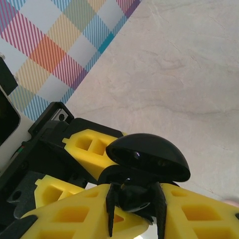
### Does the point at (169,139) fall at a range of less than 900 mm from the camera?
A: Yes B: No
A

### The lid at (149,157) and the earbud at (141,193): distance?
A: 30 mm B: 19 mm
B

### Could you work out the distance between the point at (226,208) and the point at (130,122)?
A: 910 mm B: 203 mm C: 430 mm
C

### Between the lid at (149,157) and the point at (117,39), how much farther out is the latter?
A: 817 mm B: 573 mm C: 403 mm D: 1163 mm
B

### Estimate depth: the earbud at (141,193).
A: 43 mm B: 94 mm C: 20 mm D: 202 mm
B

